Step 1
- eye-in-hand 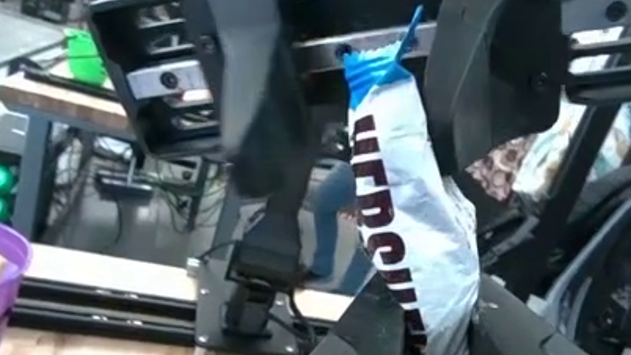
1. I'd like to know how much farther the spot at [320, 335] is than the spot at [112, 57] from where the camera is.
50.6 cm
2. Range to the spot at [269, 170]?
11.6 cm
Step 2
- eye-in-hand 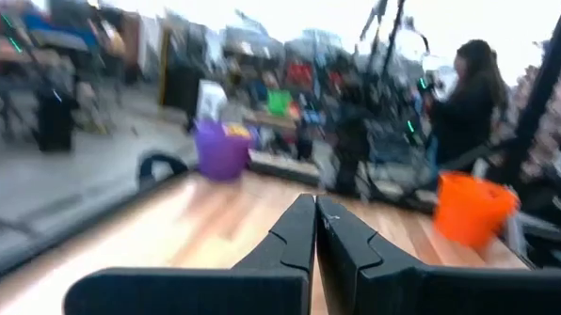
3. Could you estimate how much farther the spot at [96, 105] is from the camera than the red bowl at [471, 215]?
366.4 cm
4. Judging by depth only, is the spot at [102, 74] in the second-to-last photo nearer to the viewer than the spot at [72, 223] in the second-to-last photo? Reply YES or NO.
YES
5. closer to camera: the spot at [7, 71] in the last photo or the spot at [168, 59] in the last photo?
the spot at [7, 71] in the last photo
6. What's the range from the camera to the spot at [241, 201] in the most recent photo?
61.7 cm
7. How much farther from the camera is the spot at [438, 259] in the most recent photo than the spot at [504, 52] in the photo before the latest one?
39.0 cm
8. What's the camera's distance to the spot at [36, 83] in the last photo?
315.0 cm
